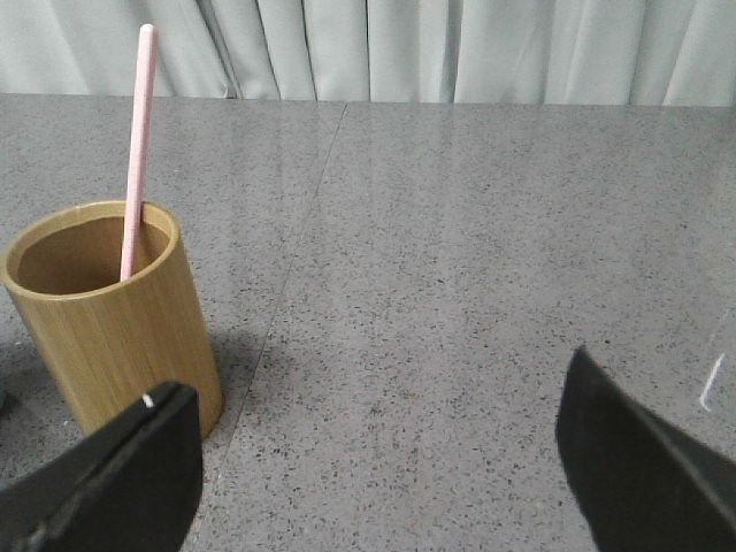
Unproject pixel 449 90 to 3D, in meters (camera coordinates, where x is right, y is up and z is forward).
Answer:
(0.109, 0.221, 0.728)

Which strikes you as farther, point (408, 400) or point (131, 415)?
point (408, 400)

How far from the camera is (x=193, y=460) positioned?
0.114m

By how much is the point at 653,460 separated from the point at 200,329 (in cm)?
26.4

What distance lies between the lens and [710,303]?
423 mm

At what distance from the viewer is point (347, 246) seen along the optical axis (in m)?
0.490

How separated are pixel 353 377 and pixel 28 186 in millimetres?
425

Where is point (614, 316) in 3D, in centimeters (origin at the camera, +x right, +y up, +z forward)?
(18.2, -3.9, 41.4)

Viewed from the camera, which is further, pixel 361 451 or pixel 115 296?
pixel 361 451

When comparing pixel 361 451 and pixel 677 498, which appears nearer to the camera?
pixel 677 498

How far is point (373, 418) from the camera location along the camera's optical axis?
0.349 metres

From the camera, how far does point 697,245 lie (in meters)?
0.480

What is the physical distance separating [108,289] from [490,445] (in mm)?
224

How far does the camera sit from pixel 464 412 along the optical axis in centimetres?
35.0

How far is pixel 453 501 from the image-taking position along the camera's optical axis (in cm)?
30.5

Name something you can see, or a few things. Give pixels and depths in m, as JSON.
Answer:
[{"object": "chopstick", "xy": [136, 151], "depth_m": 0.290}]

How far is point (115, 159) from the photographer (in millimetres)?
627

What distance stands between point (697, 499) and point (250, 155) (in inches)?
23.61
